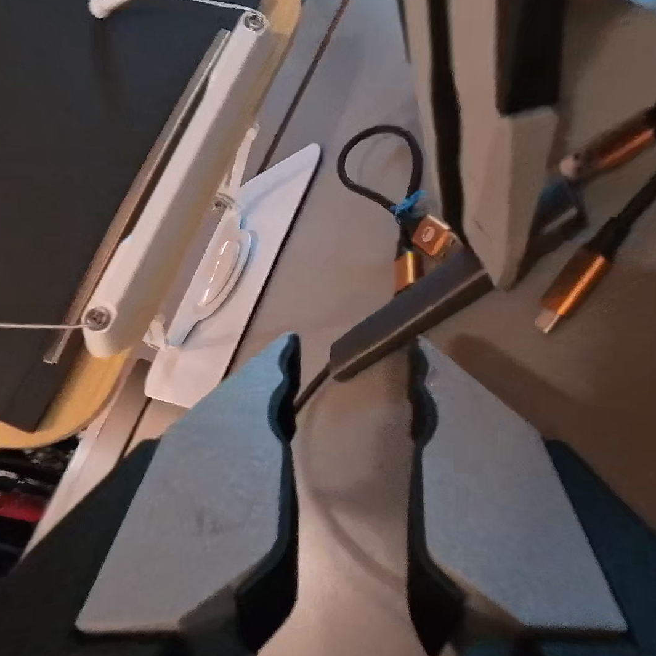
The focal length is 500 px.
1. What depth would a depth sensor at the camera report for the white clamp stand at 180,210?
28.0 cm
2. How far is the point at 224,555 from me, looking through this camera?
6.9 cm
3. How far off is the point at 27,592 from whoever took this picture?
6.5 cm
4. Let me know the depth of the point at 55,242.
27.7 cm
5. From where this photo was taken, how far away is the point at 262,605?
6.7 cm
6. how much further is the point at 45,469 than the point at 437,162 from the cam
227.7 cm
